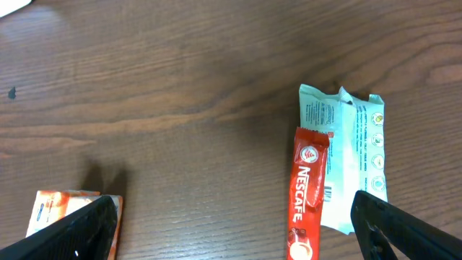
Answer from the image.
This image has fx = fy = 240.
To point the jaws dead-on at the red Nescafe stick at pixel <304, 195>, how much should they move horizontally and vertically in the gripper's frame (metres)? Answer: 0.064 m to the right, 0.063 m down
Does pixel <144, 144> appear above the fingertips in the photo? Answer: yes
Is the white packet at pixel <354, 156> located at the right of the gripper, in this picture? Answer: yes
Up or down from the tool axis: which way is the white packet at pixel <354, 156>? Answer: down
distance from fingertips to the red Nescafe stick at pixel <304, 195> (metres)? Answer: 0.124 m
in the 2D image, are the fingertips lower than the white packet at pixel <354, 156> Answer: yes
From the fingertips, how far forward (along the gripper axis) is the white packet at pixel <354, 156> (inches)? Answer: 4.2 in
